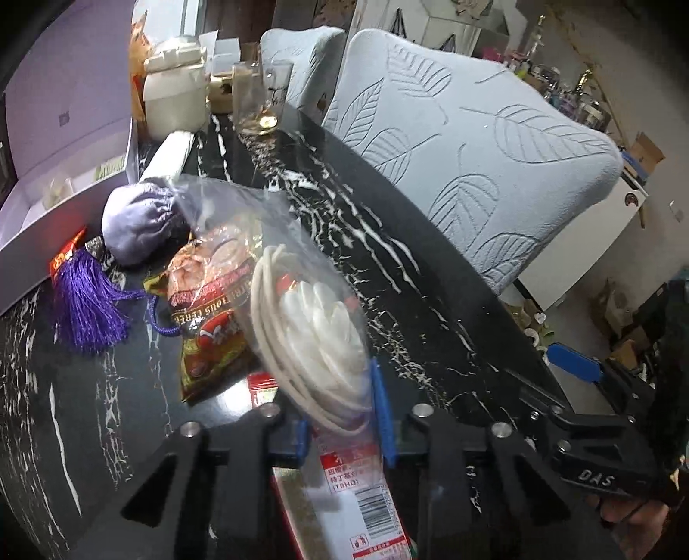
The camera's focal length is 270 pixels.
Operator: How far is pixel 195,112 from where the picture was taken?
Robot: About 10.6 in.
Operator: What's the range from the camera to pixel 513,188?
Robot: 8.9 in or so.
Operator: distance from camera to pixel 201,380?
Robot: About 4.4 in.
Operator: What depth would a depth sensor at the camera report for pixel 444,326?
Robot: Close to 7.2 in.
